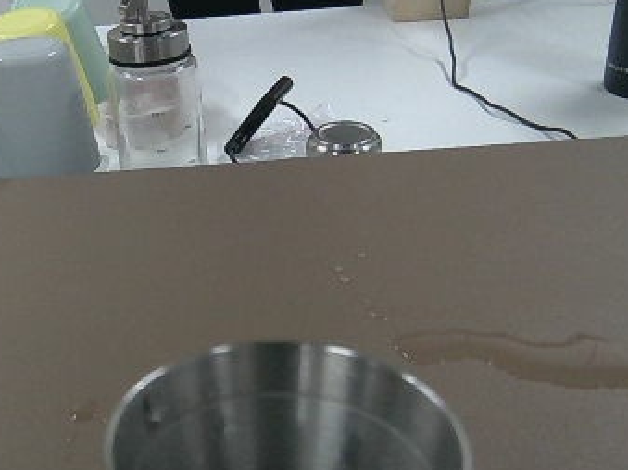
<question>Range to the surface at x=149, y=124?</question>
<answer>20.9 inches</answer>
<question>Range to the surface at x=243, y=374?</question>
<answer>8.0 inches</answer>
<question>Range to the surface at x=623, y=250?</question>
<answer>16.1 inches</answer>
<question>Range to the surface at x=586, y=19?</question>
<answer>41.9 inches</answer>
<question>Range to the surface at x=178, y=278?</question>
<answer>15.5 inches</answer>
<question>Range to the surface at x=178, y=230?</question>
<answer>17.0 inches</answer>
